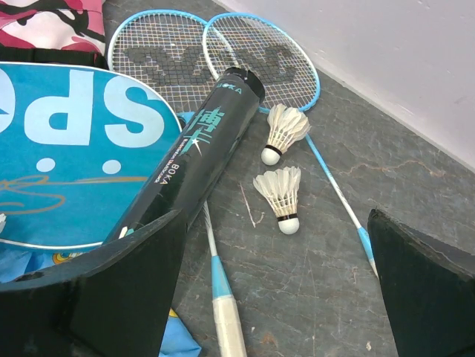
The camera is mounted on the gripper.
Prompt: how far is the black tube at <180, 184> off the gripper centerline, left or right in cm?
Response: Maybe 10.3 cm left.

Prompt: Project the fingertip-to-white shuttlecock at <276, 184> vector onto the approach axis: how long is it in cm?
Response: 16.9 cm from the fingertips.

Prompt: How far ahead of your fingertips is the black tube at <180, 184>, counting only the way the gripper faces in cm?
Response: Approx. 12.7 cm.

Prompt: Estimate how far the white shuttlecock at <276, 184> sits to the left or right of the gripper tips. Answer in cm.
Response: That's 0.3 cm left.

